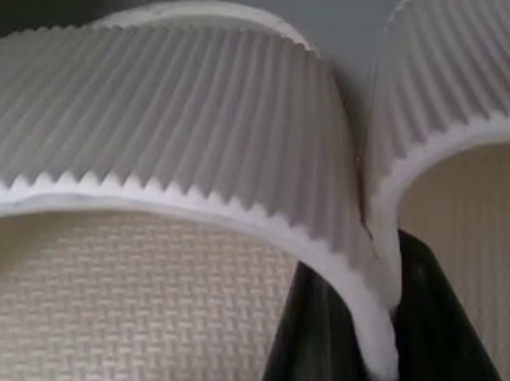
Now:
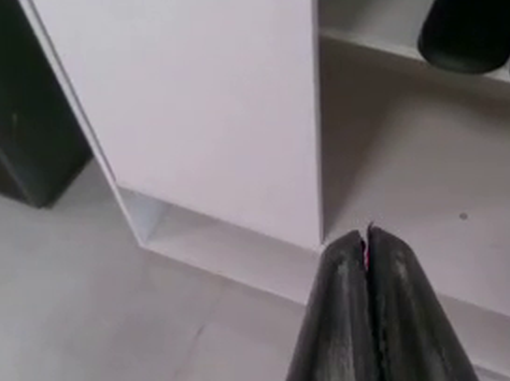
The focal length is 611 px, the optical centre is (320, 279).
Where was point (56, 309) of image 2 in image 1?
out of view
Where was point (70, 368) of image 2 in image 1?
out of view
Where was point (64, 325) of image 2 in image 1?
out of view
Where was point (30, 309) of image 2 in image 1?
out of view
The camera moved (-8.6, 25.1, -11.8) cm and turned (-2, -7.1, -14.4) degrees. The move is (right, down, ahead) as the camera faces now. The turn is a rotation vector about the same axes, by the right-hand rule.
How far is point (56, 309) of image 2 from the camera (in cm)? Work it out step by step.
Match in image 1: out of view, so can't triangulate
Depth by eye ≈ 84.4 cm
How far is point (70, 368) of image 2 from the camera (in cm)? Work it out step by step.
Match in image 1: out of view, so can't triangulate
Depth by eye ≈ 80.6 cm
